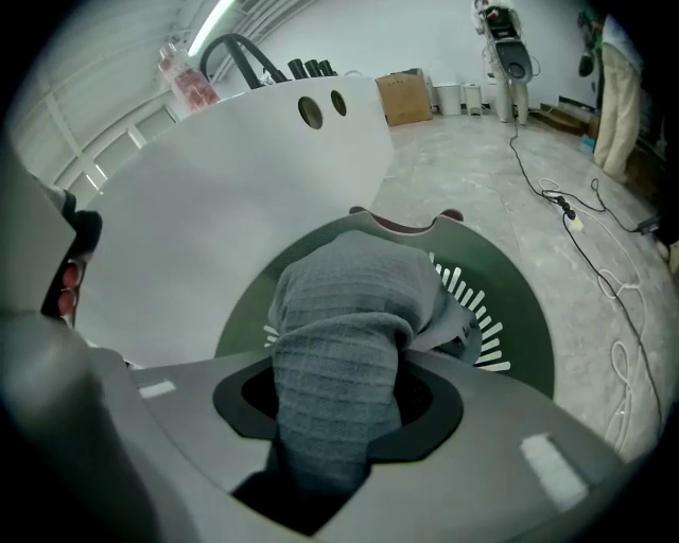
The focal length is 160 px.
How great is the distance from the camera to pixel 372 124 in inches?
26.99

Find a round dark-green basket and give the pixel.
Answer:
(520,319)

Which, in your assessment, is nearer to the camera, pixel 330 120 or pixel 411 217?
pixel 330 120

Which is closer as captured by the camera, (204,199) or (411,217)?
(204,199)

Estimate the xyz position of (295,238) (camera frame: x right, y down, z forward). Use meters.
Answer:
(-0.112, -0.069, 0.387)

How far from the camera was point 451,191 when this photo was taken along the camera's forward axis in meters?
0.584

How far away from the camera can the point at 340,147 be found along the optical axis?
486 millimetres

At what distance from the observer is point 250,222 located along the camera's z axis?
0.933 feet

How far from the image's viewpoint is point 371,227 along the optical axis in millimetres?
214

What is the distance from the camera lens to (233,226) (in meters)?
0.257

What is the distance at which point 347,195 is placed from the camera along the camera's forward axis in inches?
22.00

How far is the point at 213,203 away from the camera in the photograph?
219 mm

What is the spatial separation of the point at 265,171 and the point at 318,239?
0.698 ft

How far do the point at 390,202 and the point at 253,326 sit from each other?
2.331 feet

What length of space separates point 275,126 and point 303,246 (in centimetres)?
30.5

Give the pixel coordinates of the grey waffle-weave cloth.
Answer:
(350, 307)

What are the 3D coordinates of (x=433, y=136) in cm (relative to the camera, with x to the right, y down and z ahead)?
(77.8, -109.2, 102.8)

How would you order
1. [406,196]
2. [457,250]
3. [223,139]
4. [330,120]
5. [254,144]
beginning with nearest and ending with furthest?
[457,250] < [223,139] < [254,144] < [330,120] < [406,196]

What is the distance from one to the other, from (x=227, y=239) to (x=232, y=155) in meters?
0.155
